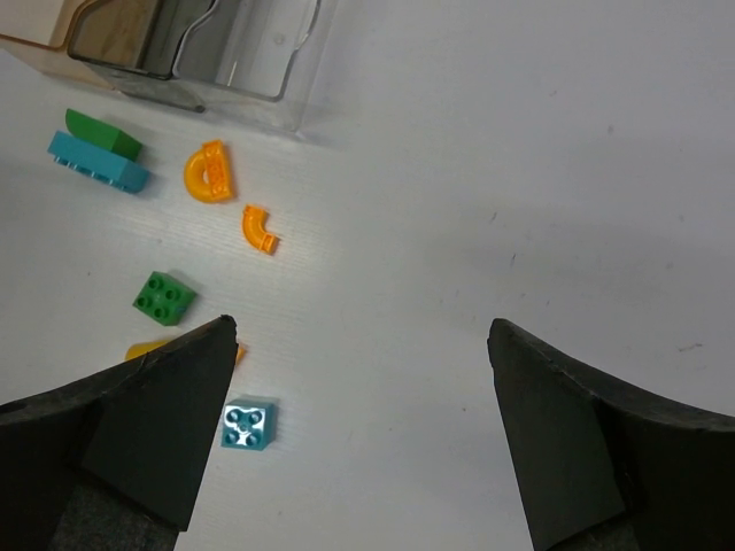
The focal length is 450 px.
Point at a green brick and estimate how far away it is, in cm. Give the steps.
Pixel: (164, 299)
Opposite edges: (144, 285), (184, 312)
Apparent span = sqrt((184 - 144)**2 + (312 - 285)**2) = 48 px
Actual span ~ 3.6 cm
Distance = focal length * actual span / apparent span = 450 * 3.6 / 48 = 33.8 cm
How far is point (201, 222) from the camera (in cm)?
36.8
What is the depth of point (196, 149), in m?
0.374
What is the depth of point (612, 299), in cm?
35.0
